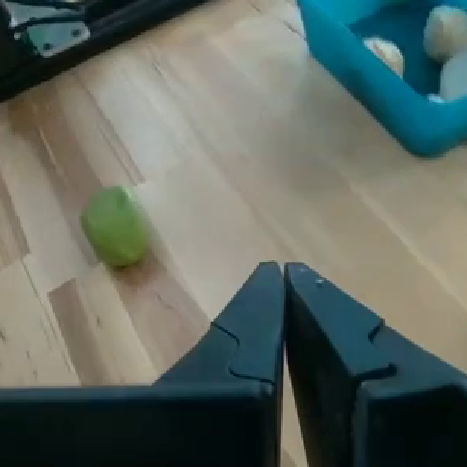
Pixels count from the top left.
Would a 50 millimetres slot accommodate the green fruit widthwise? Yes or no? Yes
